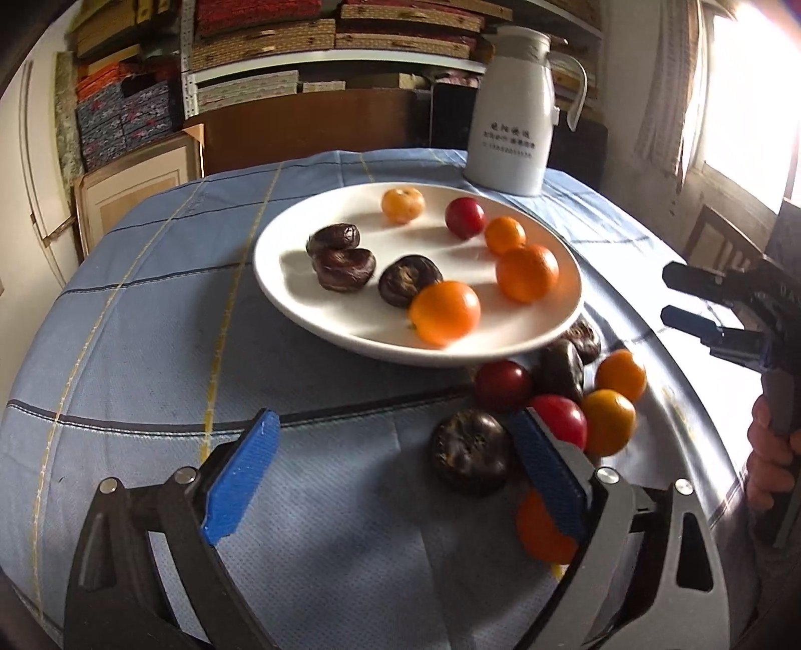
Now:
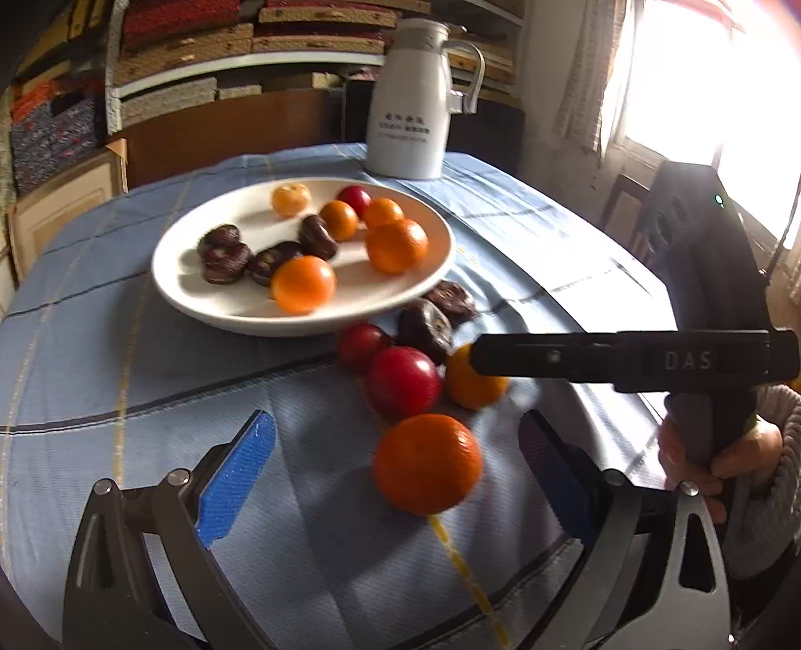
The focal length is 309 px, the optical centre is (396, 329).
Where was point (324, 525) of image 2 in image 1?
[453, 574]
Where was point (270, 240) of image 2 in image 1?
[383, 247]
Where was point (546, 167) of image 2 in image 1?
[627, 188]
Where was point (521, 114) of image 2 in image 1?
[604, 131]
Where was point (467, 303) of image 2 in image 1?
[595, 343]
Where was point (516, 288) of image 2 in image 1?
[628, 327]
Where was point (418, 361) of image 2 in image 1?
[573, 412]
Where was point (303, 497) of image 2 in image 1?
[432, 545]
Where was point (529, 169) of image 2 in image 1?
[611, 190]
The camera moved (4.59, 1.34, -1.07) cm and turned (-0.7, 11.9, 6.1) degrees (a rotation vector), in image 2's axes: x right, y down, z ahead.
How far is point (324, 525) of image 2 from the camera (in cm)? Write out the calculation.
In image 1: (453, 574)
Lens distortion: too large to triangulate
Depth by eye ≈ 11.4 cm
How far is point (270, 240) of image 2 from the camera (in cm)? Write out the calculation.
In image 1: (383, 247)
Lens distortion: too large to triangulate
Depth by eye ≈ 26.9 cm
